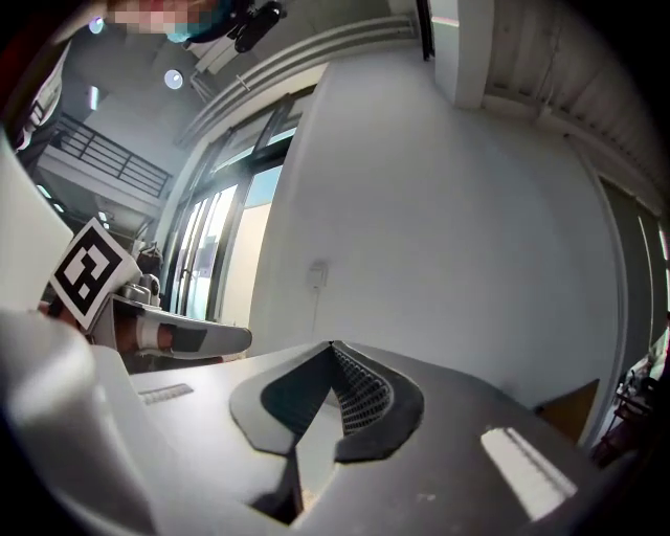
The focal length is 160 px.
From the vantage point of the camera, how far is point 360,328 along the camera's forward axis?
0.59 m

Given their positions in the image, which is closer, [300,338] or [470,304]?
[470,304]

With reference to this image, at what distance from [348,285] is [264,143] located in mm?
2228

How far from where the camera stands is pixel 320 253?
723 millimetres

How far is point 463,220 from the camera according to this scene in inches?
20.61

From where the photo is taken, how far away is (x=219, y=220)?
165.2cm

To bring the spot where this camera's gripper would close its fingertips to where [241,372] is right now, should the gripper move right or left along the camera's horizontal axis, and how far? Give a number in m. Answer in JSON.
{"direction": "left", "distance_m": 0.037}

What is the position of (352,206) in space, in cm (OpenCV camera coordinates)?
(8.4, -27.6, 71.3)

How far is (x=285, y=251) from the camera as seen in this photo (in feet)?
2.62

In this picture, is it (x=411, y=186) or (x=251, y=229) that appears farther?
(x=251, y=229)

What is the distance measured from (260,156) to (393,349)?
2.13 meters

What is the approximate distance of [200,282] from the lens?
153.9cm

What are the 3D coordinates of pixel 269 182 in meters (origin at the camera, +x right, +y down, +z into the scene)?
(-0.687, -0.879, 1.493)

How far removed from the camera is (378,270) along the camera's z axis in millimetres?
613

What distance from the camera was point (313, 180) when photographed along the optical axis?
832 mm

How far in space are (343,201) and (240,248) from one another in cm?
120.1

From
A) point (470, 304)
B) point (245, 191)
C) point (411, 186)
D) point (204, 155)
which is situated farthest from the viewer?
point (204, 155)

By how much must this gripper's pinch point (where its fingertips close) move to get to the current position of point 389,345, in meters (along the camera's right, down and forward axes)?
(0.214, 0.247, 0.426)

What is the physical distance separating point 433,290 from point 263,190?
1.74m

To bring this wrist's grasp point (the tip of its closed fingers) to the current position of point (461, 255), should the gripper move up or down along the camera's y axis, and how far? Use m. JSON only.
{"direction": "up", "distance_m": 0.089}

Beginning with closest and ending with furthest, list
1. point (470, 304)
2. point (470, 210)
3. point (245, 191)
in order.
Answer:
point (470, 304)
point (470, 210)
point (245, 191)

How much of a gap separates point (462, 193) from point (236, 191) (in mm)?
2093

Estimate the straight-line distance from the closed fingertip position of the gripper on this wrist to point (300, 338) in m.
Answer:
0.64

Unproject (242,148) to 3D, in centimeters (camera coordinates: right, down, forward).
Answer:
(-140.0, -178.6, 186.9)

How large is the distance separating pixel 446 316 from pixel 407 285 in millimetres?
185

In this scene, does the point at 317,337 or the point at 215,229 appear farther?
the point at 215,229

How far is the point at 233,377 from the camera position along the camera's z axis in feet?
0.18
